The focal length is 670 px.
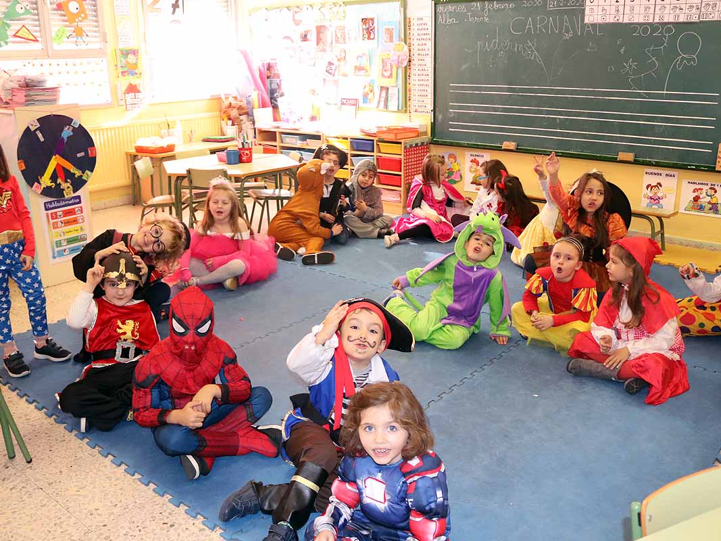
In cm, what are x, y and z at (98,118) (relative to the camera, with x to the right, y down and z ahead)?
(-295, -171, 756)

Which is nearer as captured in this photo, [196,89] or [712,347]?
[712,347]

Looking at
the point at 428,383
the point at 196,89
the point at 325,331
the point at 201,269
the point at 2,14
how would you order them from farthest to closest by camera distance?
the point at 196,89 → the point at 2,14 → the point at 201,269 → the point at 428,383 → the point at 325,331

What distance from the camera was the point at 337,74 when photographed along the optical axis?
7.98 meters

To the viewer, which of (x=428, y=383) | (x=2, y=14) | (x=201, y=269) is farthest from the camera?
(x=2, y=14)

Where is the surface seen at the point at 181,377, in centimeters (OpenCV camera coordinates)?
(-75, 45, 282)

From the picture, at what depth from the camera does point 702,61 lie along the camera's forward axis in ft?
17.7

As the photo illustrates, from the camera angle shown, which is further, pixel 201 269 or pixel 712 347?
pixel 201 269

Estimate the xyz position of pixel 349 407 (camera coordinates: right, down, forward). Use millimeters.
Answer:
(-33, 418, 2052)

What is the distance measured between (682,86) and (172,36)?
18.8 feet

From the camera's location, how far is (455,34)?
6.83 m

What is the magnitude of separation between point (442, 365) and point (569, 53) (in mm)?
3605

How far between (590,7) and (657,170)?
153cm

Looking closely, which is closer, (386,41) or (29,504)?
(29,504)

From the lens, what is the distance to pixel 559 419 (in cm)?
325

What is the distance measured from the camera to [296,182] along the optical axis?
680 cm

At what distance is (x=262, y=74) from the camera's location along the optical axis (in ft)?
28.3

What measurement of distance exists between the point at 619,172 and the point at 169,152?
15.4ft

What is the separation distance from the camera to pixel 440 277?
419 centimetres

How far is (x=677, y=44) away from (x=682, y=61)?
5.5 inches

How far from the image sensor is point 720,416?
10.7 feet

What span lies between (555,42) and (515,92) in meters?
0.60

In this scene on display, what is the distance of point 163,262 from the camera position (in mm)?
3868
